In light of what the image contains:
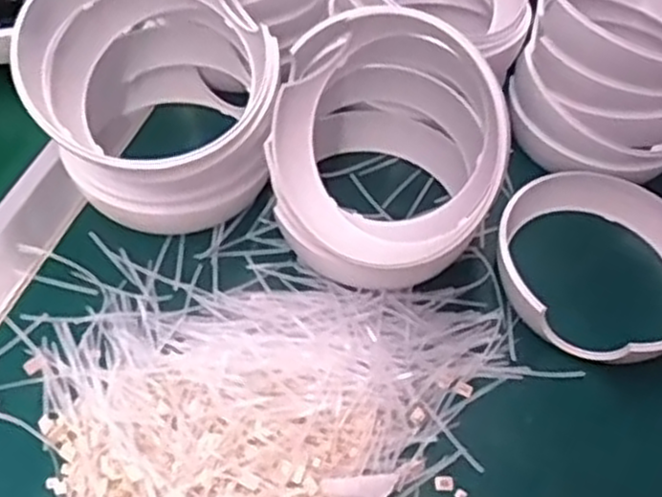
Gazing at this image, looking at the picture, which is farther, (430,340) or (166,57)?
(166,57)

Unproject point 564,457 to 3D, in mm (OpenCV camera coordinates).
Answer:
(112, 100, 359)

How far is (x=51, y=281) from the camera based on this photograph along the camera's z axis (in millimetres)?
393

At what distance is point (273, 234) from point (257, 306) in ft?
0.166

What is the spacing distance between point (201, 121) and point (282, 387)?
0.197 m

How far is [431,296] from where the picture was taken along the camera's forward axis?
1.324ft

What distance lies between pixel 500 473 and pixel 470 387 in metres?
0.044

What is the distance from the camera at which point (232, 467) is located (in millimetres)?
332

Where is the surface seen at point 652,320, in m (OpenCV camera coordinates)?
(0.189, 0.042, 0.436)

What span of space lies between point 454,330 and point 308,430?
0.317ft

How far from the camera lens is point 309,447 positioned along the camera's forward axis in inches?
13.47

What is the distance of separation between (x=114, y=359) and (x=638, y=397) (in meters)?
0.260

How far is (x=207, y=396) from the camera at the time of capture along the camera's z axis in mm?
352

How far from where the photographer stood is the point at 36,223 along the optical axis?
1.351ft

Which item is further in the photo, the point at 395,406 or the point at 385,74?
the point at 385,74

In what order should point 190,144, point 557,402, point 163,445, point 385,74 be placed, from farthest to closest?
1. point 190,144
2. point 385,74
3. point 557,402
4. point 163,445

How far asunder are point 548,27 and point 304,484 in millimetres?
278

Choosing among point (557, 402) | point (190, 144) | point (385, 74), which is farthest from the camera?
point (190, 144)

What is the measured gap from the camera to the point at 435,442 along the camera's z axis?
353 mm

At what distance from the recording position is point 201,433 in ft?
1.125

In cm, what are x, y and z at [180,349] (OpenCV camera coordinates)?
(-7.3, 4.8, 37.1)

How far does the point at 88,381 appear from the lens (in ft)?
1.169

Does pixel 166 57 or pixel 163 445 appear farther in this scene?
pixel 166 57
